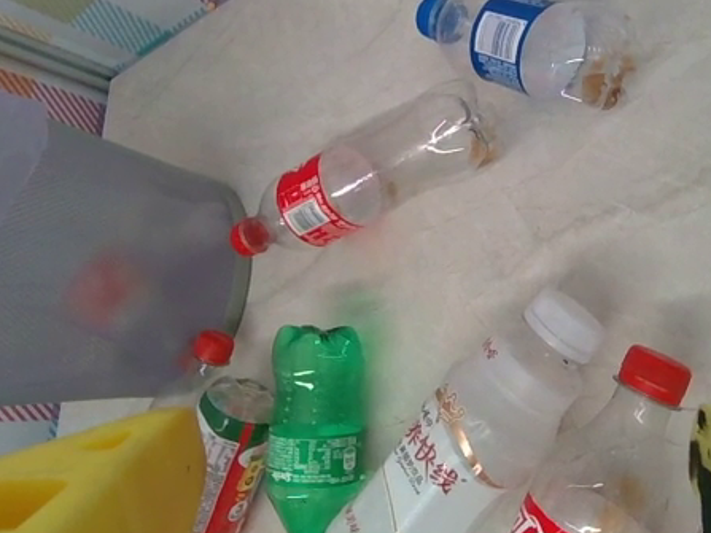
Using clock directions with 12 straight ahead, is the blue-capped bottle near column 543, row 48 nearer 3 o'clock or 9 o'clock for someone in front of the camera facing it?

9 o'clock

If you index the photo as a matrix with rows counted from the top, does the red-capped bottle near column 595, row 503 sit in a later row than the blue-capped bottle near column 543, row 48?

yes

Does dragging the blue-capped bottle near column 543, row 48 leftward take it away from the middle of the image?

no

